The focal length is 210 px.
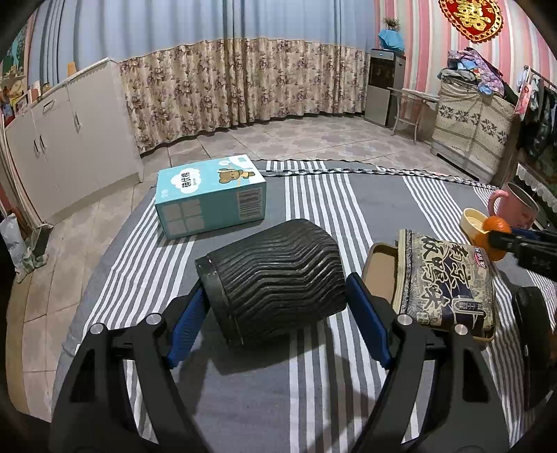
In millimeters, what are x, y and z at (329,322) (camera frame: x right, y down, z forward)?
(36, 71, 137)

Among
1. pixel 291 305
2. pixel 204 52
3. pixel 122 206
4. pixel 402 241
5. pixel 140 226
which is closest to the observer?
pixel 291 305

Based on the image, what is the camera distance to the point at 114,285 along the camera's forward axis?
15.0 cm

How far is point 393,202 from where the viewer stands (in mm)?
243

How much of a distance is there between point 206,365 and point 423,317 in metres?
0.153

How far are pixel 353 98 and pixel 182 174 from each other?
9.380ft

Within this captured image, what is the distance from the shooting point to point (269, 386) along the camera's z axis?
0.340 ft

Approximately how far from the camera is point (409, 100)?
1875mm

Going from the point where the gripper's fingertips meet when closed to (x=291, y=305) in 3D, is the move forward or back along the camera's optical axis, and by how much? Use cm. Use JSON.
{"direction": "back", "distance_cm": 3.3}

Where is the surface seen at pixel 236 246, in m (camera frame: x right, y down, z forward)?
(-0.022, 0.013, 0.112)

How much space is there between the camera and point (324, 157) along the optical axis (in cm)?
147.2

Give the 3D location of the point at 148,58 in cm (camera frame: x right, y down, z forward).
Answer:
(-109.7, -138.1, 116.9)

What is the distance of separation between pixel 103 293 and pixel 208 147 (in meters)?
1.729

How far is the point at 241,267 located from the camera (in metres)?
0.100

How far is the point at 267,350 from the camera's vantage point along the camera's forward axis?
12.2 cm

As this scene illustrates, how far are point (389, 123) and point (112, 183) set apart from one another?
2.898 m

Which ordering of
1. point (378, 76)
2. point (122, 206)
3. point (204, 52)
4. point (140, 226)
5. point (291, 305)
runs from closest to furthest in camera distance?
point (291, 305) → point (140, 226) → point (122, 206) → point (204, 52) → point (378, 76)

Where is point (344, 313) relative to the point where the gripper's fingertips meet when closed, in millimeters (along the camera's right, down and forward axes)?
(49, 32, 11)

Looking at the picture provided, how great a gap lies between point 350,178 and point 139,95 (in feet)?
6.353

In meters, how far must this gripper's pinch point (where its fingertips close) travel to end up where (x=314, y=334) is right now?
0.049

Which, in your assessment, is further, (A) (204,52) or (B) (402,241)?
(A) (204,52)

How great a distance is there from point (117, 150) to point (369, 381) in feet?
5.204

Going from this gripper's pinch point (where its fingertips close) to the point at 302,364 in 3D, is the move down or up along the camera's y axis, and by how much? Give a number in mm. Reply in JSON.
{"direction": "down", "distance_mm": 56}

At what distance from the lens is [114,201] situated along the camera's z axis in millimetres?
1115

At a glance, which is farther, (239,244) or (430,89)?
(430,89)

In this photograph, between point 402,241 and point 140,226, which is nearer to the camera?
point 402,241

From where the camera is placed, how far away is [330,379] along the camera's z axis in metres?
0.105
